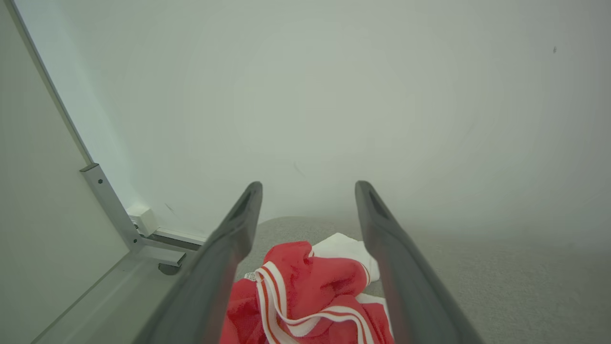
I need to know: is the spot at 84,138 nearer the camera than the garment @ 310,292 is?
No.
